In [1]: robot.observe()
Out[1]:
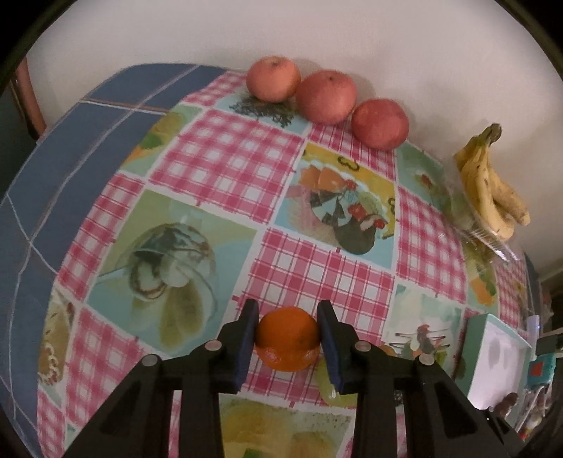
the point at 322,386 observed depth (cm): 14
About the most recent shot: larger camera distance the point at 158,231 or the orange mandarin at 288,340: point at 158,231
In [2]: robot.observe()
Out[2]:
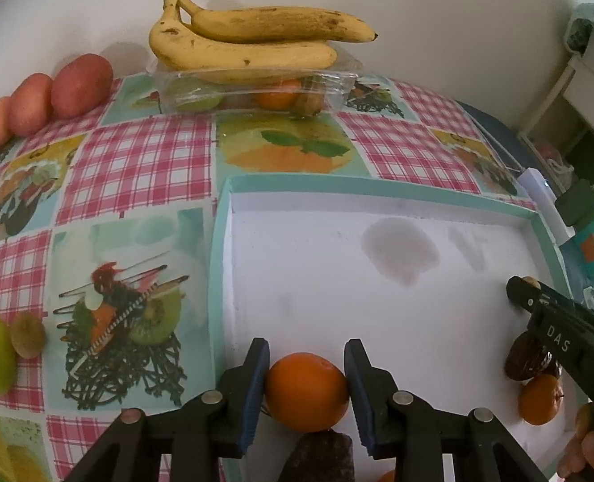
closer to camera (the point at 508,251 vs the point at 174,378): point at 174,378
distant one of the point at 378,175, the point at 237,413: point at 378,175
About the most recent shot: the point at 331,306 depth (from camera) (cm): 15
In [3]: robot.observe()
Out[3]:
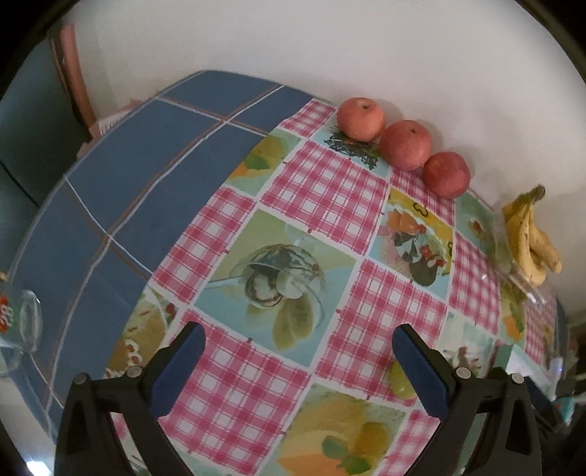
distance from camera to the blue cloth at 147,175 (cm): 22
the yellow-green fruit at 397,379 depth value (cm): 17
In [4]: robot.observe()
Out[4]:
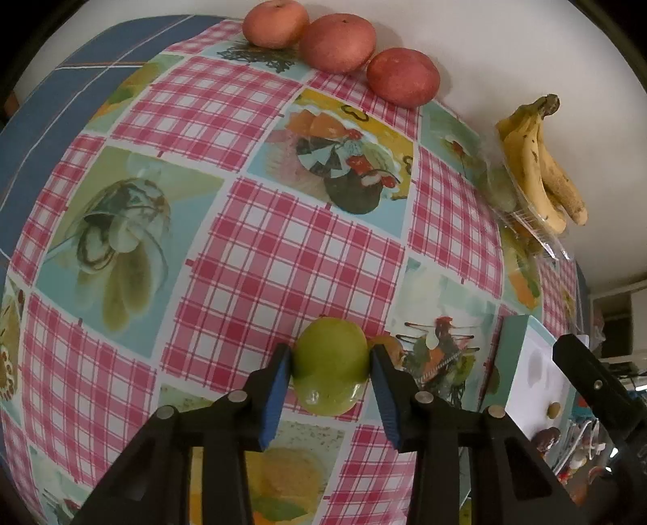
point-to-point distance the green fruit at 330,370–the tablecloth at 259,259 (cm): 7
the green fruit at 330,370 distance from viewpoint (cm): 11
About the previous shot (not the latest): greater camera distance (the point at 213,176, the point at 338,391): point at 213,176
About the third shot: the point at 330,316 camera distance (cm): 20
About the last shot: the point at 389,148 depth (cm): 19
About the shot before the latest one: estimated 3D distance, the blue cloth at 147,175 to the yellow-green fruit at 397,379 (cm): 36
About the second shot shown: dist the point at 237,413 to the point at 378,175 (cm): 19
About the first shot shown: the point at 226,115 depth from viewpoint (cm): 22
